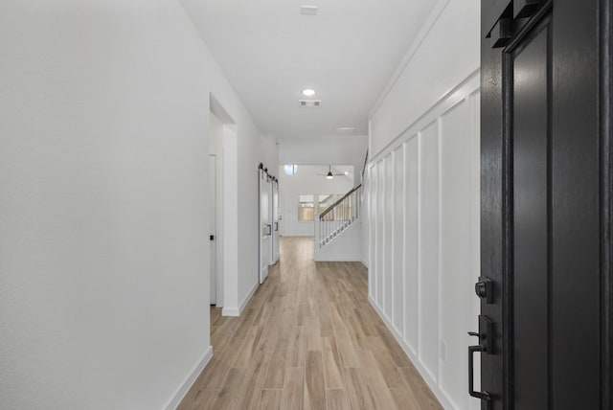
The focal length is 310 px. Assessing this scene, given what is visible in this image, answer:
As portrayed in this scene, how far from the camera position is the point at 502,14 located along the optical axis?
828mm

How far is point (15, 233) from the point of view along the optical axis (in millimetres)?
912

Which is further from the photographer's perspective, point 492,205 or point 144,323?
point 144,323

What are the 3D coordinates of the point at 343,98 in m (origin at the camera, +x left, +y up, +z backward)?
(-0.46, 1.33, -3.92)

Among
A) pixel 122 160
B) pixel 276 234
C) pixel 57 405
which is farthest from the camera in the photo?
pixel 276 234

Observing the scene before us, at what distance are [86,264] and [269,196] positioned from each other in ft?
17.6

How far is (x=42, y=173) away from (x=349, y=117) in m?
4.25

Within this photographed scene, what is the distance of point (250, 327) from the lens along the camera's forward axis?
138 inches

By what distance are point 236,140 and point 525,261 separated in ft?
11.7

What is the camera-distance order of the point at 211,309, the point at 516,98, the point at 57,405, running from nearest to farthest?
the point at 516,98 → the point at 57,405 → the point at 211,309

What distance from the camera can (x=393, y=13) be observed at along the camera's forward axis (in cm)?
221

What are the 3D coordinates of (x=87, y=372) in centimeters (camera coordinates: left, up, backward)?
(84, -64, -120)

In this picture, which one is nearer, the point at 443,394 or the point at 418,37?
the point at 443,394

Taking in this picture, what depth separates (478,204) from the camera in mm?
1626

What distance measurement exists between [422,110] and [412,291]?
58.8 inches

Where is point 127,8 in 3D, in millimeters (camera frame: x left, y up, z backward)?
(848, 935, -1493)

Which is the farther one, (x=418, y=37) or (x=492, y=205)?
(x=418, y=37)

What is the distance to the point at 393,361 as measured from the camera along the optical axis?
2693mm

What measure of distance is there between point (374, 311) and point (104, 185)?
11.6 feet

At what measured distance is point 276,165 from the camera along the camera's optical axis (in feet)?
25.1

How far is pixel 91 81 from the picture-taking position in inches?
48.6

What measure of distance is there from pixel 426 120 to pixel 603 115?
1998mm

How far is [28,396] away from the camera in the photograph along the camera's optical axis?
948mm
